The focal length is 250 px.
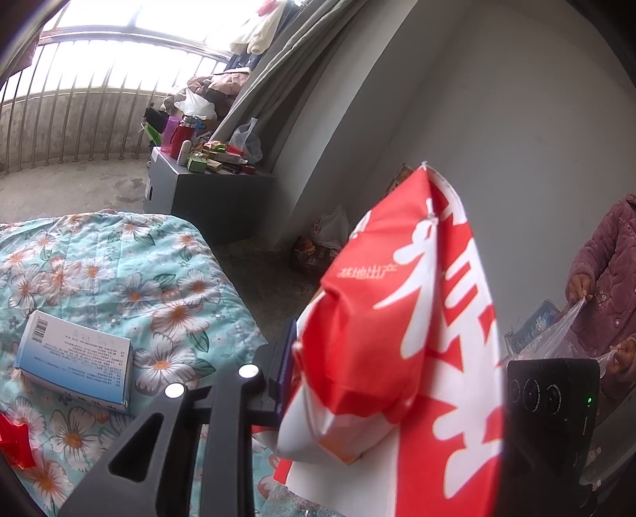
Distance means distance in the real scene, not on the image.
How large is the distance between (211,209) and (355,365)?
1.113m

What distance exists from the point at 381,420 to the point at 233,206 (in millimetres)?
1195

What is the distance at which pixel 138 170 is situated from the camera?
4.575 ft

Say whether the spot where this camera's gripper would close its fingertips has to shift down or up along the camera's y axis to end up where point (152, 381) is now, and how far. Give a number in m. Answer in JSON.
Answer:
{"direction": "down", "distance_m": 0.085}

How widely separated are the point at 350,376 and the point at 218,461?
4.2 cm

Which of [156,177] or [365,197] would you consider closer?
[156,177]

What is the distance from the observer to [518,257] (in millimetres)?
1186

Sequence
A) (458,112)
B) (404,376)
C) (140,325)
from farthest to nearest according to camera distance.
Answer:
(458,112)
(140,325)
(404,376)

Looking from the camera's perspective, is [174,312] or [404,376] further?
[174,312]

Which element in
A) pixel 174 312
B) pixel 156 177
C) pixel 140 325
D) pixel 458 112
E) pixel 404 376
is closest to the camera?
pixel 404 376

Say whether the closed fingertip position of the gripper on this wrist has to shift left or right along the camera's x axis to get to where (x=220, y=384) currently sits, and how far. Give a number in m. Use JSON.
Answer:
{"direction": "left", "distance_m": 0.032}

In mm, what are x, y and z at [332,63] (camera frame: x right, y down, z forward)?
(81, -1135, 1012)

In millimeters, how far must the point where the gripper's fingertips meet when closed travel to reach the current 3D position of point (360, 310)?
65

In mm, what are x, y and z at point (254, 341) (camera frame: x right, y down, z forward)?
(-84, 96, 309)

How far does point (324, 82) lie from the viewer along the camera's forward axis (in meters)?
1.069

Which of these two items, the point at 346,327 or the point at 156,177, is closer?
the point at 346,327

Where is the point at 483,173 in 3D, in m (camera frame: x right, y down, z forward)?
(1.044, -0.594, 1.210)

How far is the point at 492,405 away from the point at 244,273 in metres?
1.189

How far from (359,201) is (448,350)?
172.7 centimetres

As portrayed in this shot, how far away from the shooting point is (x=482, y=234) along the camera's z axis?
1.300 metres

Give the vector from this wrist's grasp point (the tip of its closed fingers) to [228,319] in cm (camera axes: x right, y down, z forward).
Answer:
(-11.9, 3.4, 17.7)

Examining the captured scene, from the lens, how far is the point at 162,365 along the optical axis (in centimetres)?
21.6

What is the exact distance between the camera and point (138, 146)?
4.888 ft

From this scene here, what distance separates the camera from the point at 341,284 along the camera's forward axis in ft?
0.266

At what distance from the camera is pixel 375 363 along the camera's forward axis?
0.206 ft

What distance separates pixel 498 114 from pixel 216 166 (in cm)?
170.8

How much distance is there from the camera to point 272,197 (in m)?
1.390
